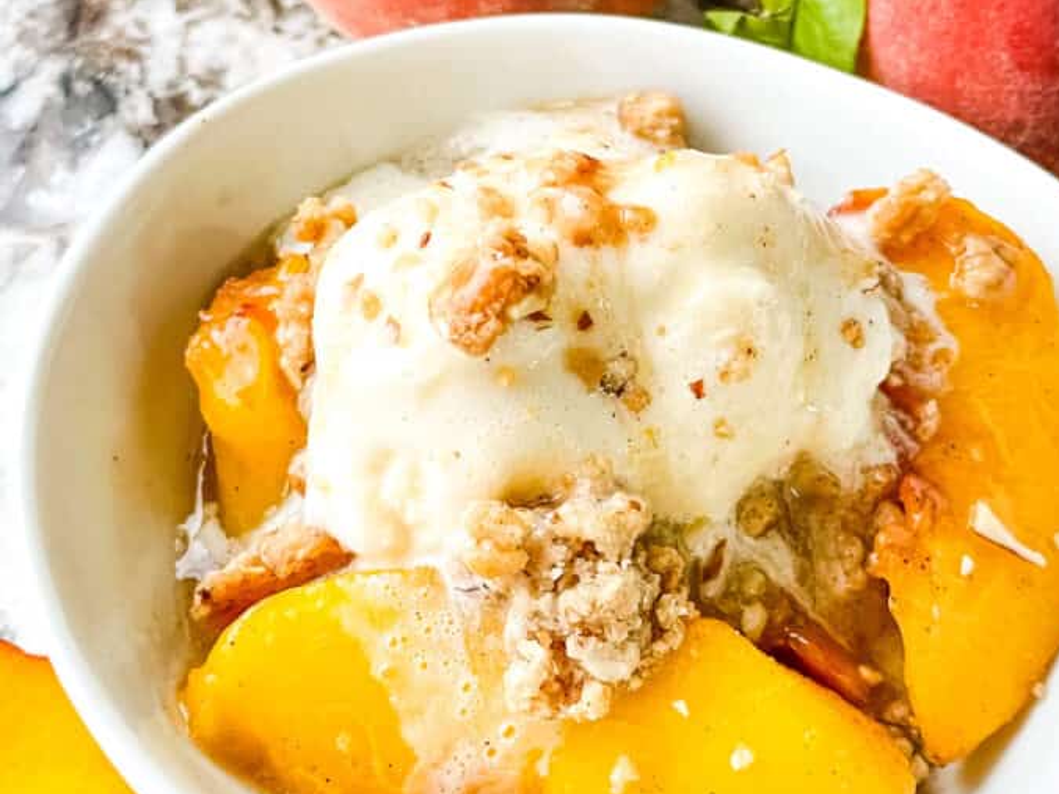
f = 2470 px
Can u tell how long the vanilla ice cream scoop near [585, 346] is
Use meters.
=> ~0.060 meters
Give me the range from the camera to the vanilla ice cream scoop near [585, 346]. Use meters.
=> ~0.256 meters
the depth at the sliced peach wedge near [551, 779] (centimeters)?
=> ~24.5 centimeters
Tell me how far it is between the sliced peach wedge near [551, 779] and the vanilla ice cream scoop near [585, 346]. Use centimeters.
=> ~4.4 centimeters
